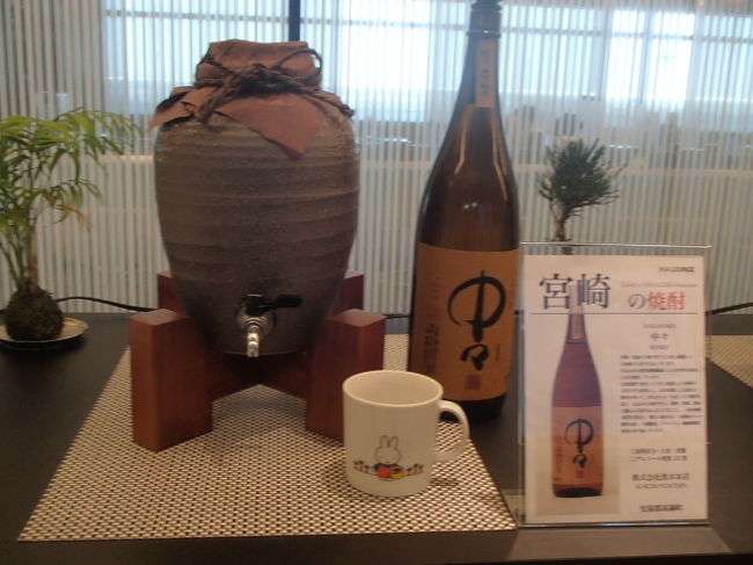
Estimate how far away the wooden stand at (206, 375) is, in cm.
83.9
